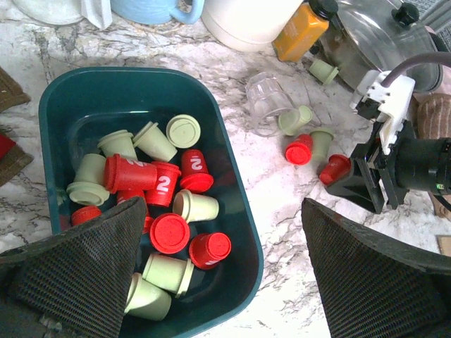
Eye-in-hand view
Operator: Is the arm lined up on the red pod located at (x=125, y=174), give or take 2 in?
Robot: no
